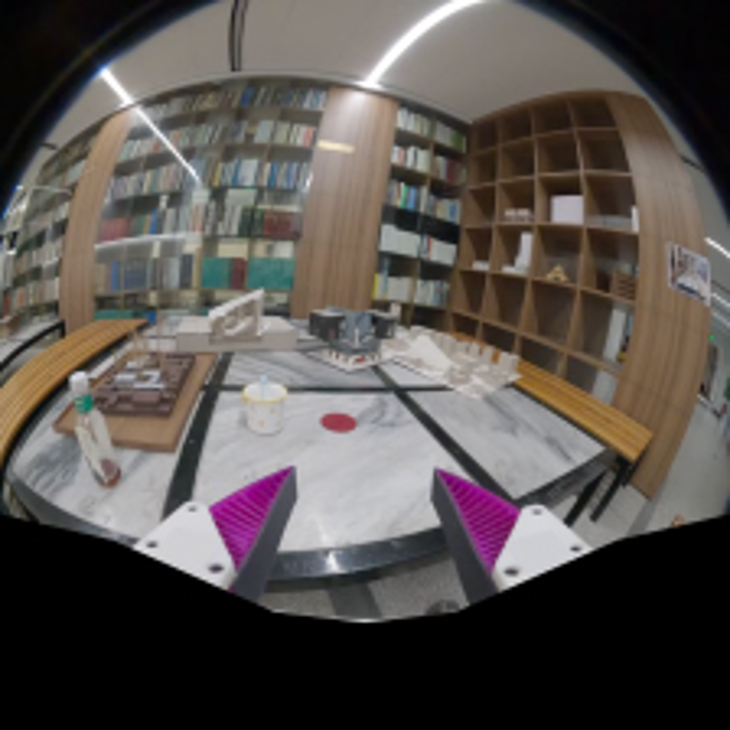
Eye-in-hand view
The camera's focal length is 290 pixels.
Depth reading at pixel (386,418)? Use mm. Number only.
754
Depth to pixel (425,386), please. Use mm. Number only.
1021
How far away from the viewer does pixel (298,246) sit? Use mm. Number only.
2389
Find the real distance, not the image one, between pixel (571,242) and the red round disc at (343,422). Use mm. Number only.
2546
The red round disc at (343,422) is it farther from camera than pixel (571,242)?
no
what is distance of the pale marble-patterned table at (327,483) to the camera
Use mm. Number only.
484
